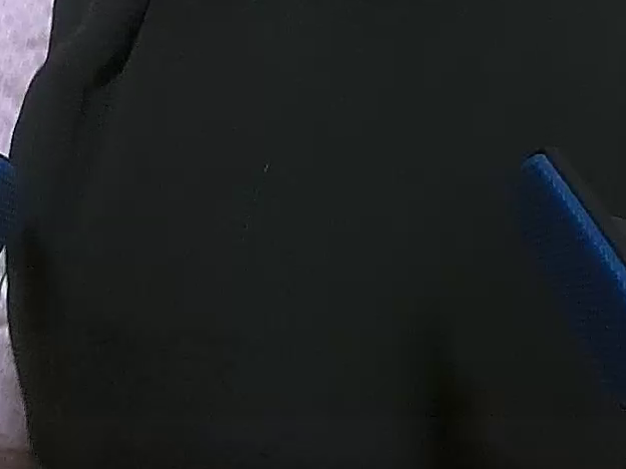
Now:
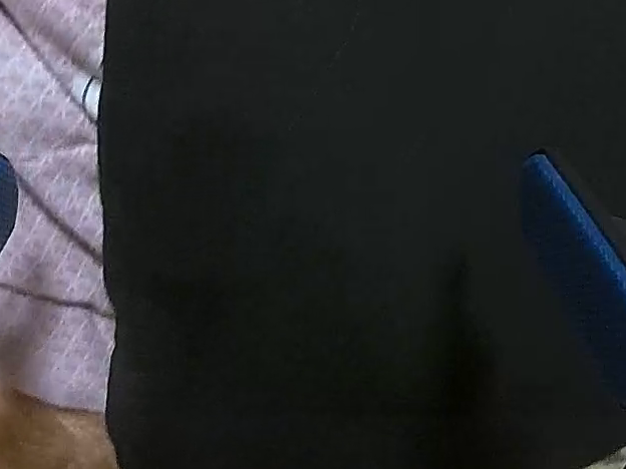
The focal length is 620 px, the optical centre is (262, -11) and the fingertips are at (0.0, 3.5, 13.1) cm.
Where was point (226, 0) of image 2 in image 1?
[121, 201]
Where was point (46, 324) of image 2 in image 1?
out of view
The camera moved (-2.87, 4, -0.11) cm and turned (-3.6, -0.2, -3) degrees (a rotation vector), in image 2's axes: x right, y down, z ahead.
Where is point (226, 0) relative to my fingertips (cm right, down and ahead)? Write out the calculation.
Match in image 1: (121, 201)
Lens distortion: too large to triangulate
Depth ≈ 14.9 cm
Right of the camera = (x - centre x) * depth / focal length = (226 - 262) * 14.9 / 620 = -0.9 cm
Down from the camera = (y - centre y) * depth / focal length = (0 - (-11)) * 14.9 / 620 = 0.3 cm
Offset = (right, down, depth) - fingertips = (-0.9, 0.3, 14.9) - (0.0, 3.5, 13.1) = (-0.9, -3.2, 1.8) cm
If I closed now, would that point be between the fingertips? no
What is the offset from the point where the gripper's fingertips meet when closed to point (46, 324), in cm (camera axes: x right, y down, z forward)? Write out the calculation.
Match in image 1: out of view, so can't triangulate
Depth ≈ 13.6 cm
Right of the camera ≈ -5.6 cm
Down from the camera ≈ 8.7 cm
Offset = (right, down, depth) - fingertips = (-5.6, 8.7, 13.6) - (0.0, 3.5, 13.1) = (-5.6, 5.2, 0.5) cm
If I closed now, would that point be between the fingertips? no
